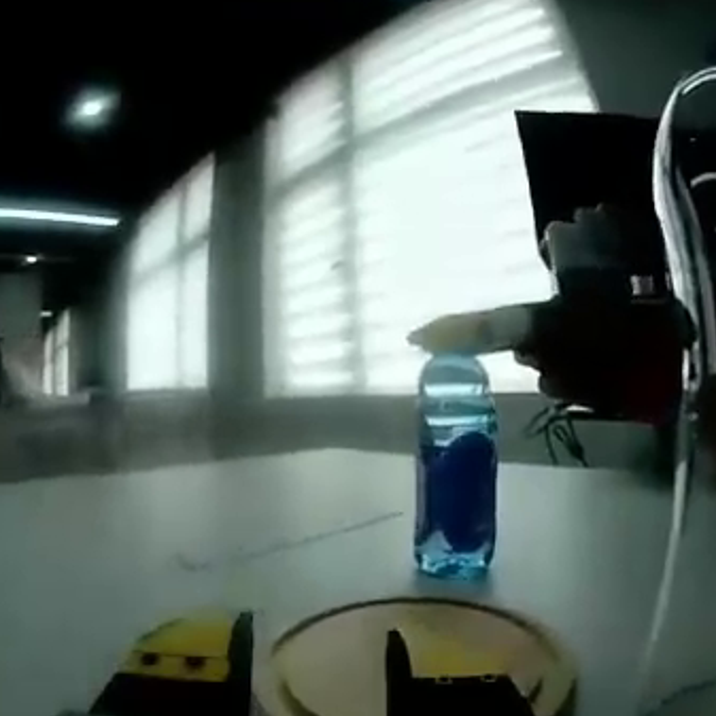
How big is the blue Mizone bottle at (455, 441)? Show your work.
Actual size ≈ 17.7 cm
Edges: (455, 355), (455, 576)
Size in the image = 576 - 355 = 221 px
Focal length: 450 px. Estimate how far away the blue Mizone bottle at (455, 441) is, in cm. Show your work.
Distance from the camera = focal length * actual size / size in the image = 450 * 17.7 / 221 = 36.0 cm
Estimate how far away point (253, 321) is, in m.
2.393
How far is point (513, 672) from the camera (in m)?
0.191
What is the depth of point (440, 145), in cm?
150.2
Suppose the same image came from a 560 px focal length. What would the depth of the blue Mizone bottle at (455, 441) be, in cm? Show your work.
Distance from the camera = focal length * actual size / size in the image = 560 * 17.7 / 221 = 44.9 cm
